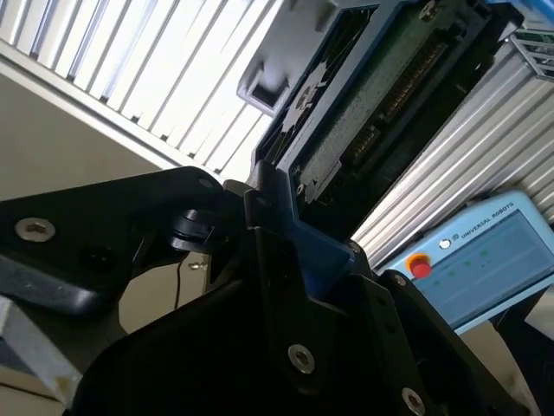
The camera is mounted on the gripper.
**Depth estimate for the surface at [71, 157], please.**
44.3 cm

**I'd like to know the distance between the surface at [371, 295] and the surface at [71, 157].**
46.4 cm

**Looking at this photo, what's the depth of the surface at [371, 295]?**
9.4 cm

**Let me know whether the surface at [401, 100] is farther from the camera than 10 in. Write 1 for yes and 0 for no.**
0

